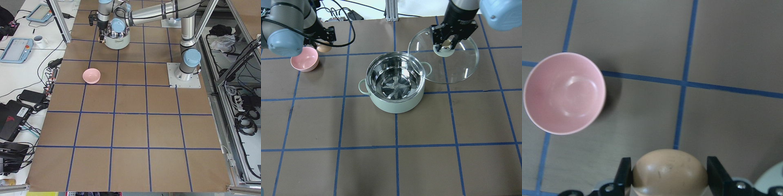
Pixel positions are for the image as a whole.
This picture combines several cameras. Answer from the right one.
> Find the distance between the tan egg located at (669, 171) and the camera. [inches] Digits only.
5
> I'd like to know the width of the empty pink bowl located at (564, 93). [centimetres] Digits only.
14
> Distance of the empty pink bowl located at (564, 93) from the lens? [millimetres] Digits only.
370
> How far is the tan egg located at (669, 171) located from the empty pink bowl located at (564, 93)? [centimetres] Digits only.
30
